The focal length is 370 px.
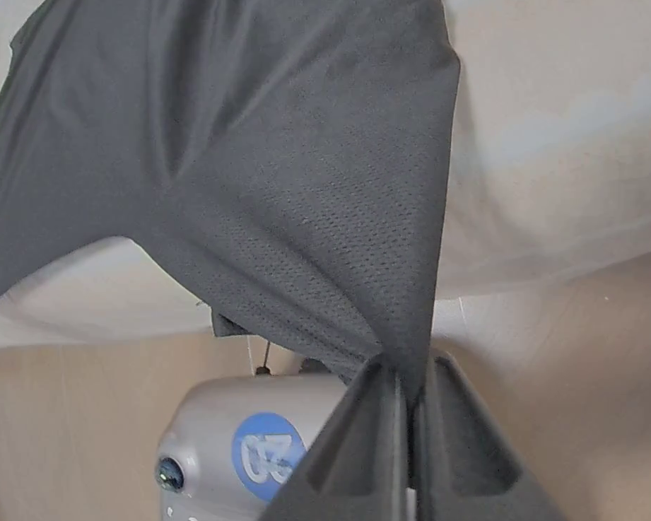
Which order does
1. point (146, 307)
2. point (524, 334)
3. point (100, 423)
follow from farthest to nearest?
point (100, 423) > point (524, 334) > point (146, 307)

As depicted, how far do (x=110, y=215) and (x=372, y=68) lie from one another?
0.19 metres

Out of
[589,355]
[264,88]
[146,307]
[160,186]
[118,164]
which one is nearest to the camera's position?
[264,88]

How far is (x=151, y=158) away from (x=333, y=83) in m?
0.12

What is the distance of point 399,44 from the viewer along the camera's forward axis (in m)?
0.13

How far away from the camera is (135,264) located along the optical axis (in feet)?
0.76

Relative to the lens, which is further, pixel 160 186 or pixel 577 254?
pixel 160 186

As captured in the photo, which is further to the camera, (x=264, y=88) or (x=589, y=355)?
(x=589, y=355)

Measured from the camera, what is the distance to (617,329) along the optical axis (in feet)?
1.47

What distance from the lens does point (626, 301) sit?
0.45 metres

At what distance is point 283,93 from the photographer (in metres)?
0.16

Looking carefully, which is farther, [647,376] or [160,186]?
[647,376]

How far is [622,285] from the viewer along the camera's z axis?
1.469 feet

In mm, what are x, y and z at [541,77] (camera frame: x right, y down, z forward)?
(85, -70, 116)

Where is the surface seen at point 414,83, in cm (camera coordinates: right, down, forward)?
(3.3, -6.8, 12.7)

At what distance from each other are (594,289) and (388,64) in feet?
1.76

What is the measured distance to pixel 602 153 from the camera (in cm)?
11.3

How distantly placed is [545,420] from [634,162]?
0.54 m

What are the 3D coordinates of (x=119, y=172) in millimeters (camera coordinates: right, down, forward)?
(-134, -50, 222)

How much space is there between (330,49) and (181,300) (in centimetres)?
18.9

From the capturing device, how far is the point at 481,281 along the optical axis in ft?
0.67

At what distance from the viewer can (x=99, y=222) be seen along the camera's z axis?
0.764ft

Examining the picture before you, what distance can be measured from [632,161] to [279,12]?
7.29 inches
